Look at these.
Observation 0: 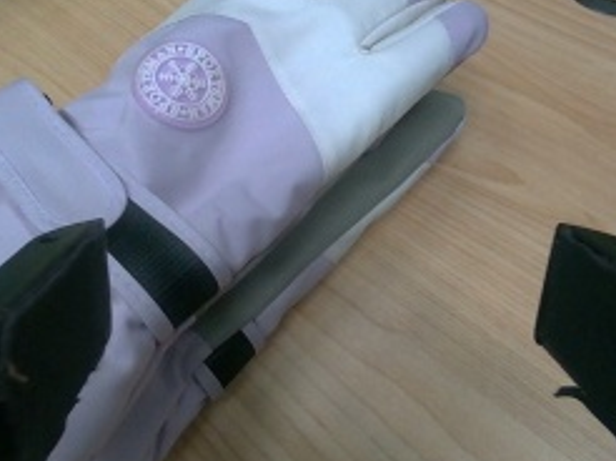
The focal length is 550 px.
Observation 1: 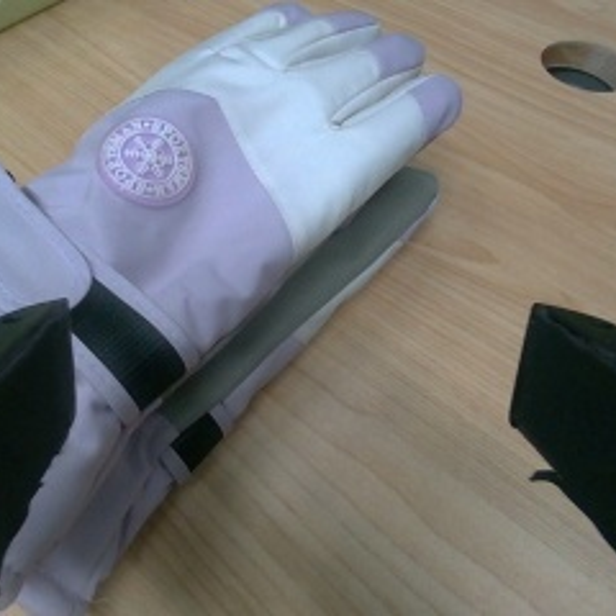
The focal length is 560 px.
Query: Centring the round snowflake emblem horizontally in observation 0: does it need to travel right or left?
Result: right
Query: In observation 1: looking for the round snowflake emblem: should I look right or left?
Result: left
